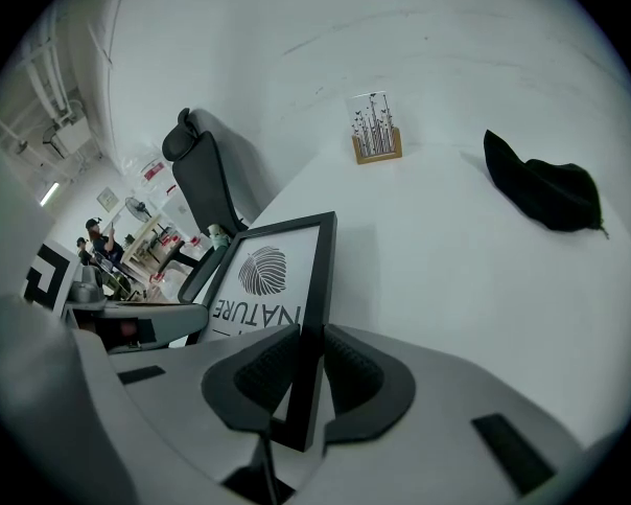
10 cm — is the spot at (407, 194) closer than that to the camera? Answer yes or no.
no
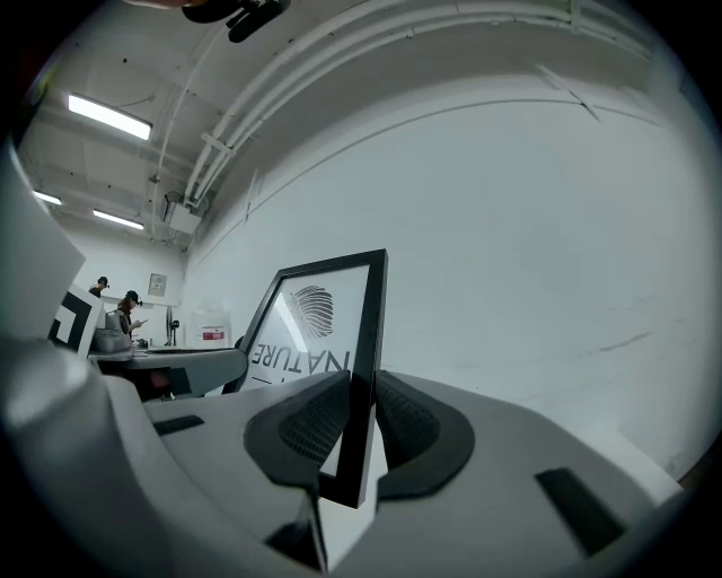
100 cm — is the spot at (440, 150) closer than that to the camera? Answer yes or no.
yes
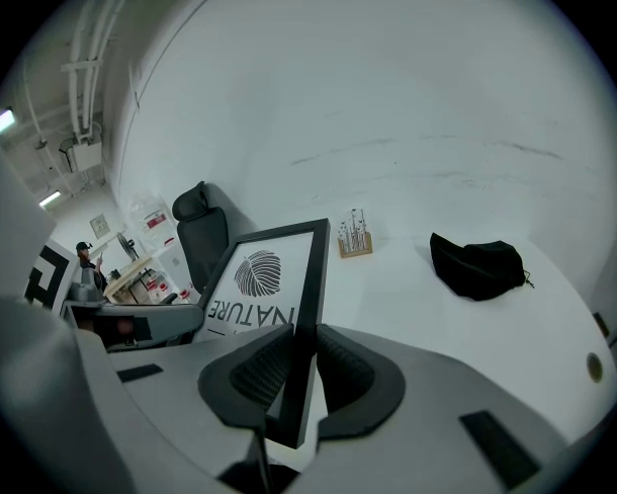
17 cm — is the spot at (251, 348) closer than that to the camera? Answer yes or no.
yes
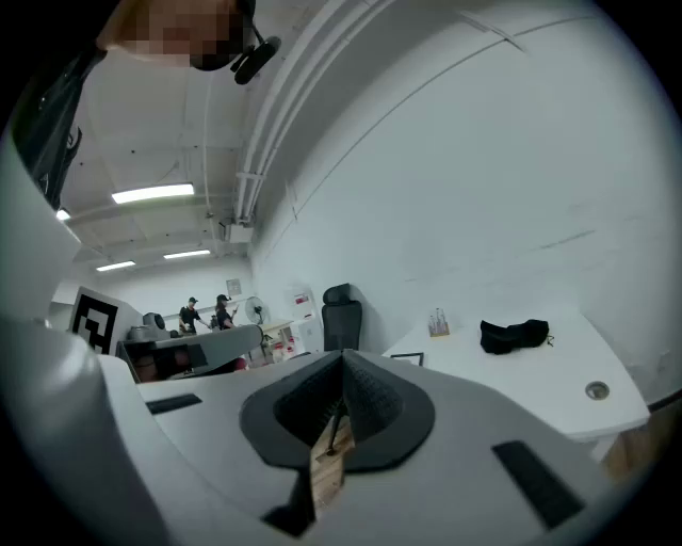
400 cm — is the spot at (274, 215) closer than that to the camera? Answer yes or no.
yes
